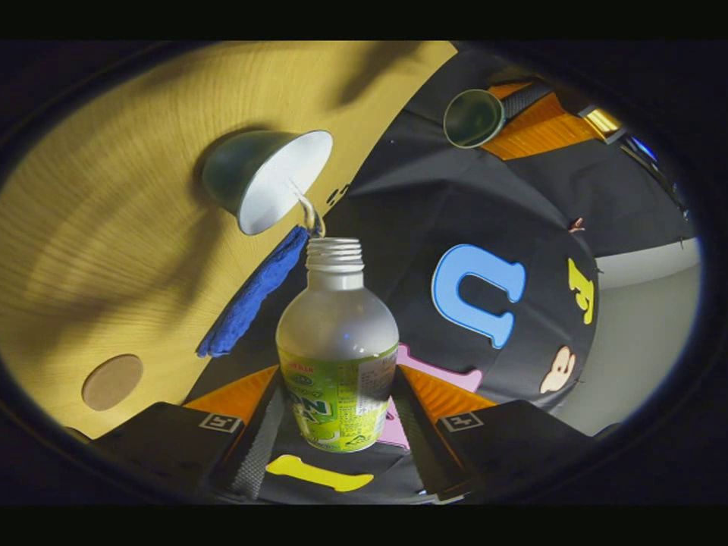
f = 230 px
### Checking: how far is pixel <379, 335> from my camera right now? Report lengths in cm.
around 10.5 centimeters

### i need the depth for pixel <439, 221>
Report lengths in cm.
around 65.7 centimeters

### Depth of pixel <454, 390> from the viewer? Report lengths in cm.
around 9.8 centimeters

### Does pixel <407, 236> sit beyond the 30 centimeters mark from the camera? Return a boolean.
true

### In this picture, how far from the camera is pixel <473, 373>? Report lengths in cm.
around 51.2 centimeters

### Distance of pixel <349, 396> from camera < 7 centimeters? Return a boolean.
false

